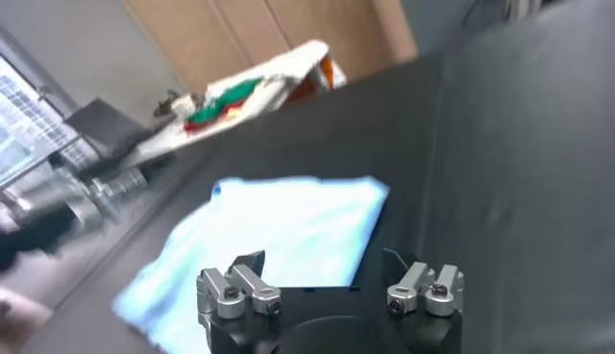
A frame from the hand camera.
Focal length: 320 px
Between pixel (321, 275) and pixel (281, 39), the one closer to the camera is pixel (321, 275).
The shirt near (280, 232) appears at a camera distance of 0.362 metres.
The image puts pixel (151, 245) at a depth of 0.546 metres.
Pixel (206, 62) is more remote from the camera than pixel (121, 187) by 1.660 metres.
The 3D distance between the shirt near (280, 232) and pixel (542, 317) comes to 0.247 metres.
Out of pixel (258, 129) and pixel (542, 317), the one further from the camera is pixel (258, 129).
